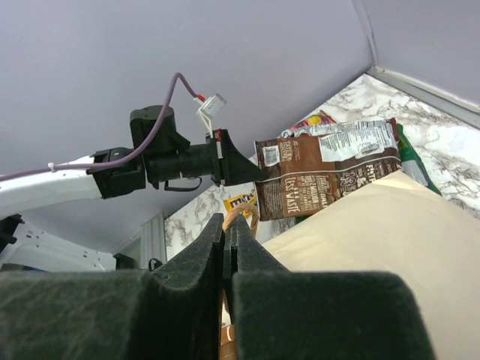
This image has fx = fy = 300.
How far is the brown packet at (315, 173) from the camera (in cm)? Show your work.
Physical size ≈ 23.5 cm
Edges: (261, 181), (400, 161)
Size in the image = √((400 − 261)² + (181 − 161)²) = 140 px
Distance from the camera = focal length × physical size ÷ size in the image = 300 × 23.5 ÷ 140 = 50.4 cm
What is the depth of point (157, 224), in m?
0.899
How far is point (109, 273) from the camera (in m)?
0.034
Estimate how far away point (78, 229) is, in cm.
89.0
